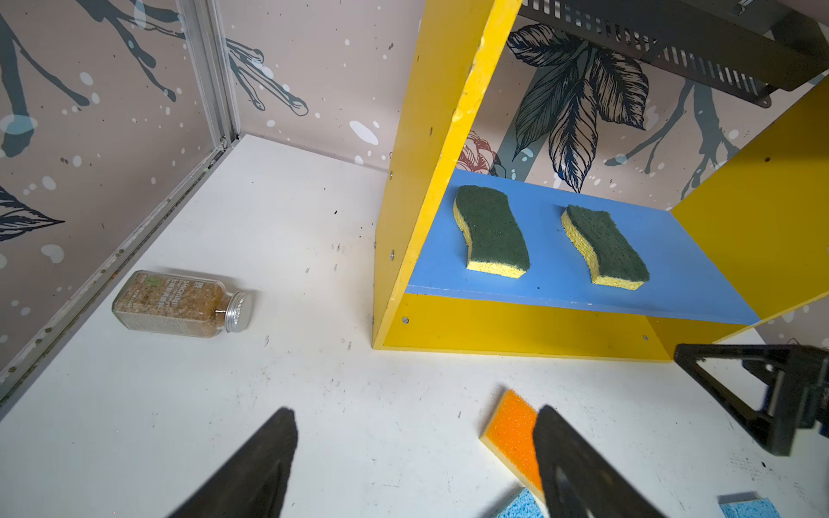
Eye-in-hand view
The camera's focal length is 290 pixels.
Query: Quick one: tapping the dark green wavy-edged sponge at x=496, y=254 to move it farther from the bottle at x=162, y=303. left or right side, as seen in the image? Format: JSON
Result: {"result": "left"}
Query: If the robot turns its camera a little to the left, does the blue board at x=689, y=292 move toward the middle of the view? Format: JSON
Result: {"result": "no"}
Query: Which way, right or left, should you tell someone standing behind the camera and facing the same way to turn so the blue board at x=689, y=292 is straight ahead? Format: JSON
Result: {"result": "right"}
Query: To drag a cursor across this photo from the bottle at x=162, y=303 to the dark green wavy-edged sponge, which way would you move the mouse, left or right? Format: JSON
Result: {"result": "right"}
